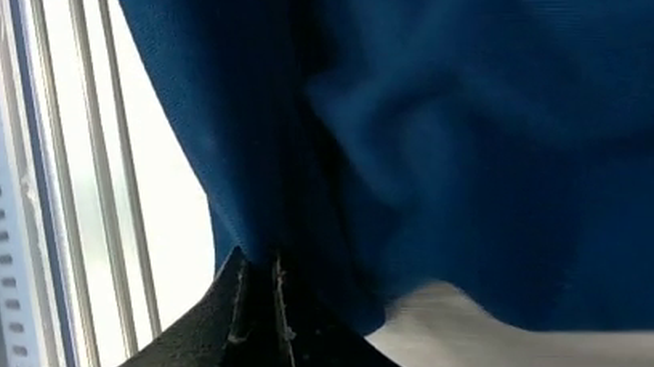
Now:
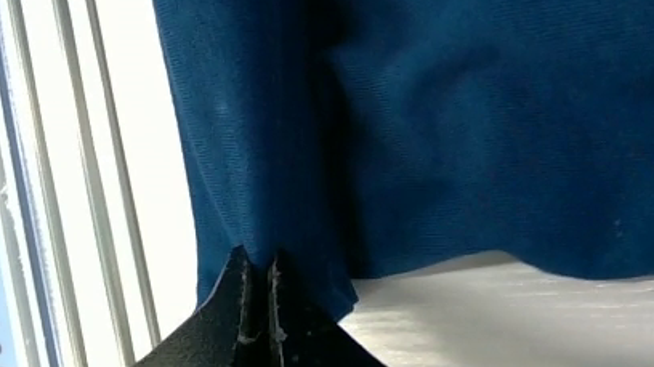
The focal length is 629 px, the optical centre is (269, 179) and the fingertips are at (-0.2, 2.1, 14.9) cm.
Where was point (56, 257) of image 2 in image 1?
[71, 246]
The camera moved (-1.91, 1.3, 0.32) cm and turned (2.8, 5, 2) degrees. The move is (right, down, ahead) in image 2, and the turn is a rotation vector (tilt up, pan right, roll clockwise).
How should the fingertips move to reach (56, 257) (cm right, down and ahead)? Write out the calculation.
Same point in image 1: (71, 246)
Lens distortion: small
With the camera's turn undone = (71, 246) rotated by (-2.8, -5, -2) degrees = (10, 288)
Shift in x = 10 - 56 = -46 px
Pixels from centre = 10 - 269 = -259 px
Depth = (focal length * move right - pixels from centre * move ahead) / shift = (629 * (-1.91) - (-259) * 0.32) / (-46) = (-1201.39 - (-82.88)) / (-46) = -1118.51 / (-46) = 24.3 cm
Right of the camera = (x - centre x) * depth / focal length = (56 - 269) * 24.3 / 629 = -8.2 cm
Down from the camera = (y - centre y) * depth / focal length = (257 - 179) * 24.3 / 629 = 3.0 cm
From the fingertips = (right, down, depth) - fingertips = (-8.2, 3.0, 24.3) - (-0.2, 2.1, 14.9) = (-8.0, 0.9, 9.4) cm
Is that point where the fingertips would close? no
